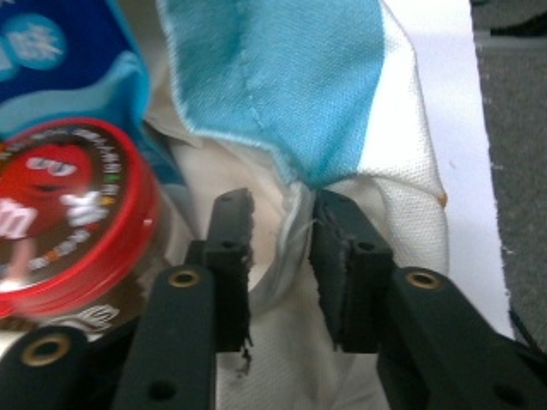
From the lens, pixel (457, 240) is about 16.7cm away.
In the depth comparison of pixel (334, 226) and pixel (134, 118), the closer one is pixel (334, 226).
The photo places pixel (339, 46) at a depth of 12.3cm.
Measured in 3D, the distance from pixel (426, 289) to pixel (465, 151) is 14.2cm.
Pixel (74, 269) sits 9.5cm from the camera.
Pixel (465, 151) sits 18.9cm from the camera.
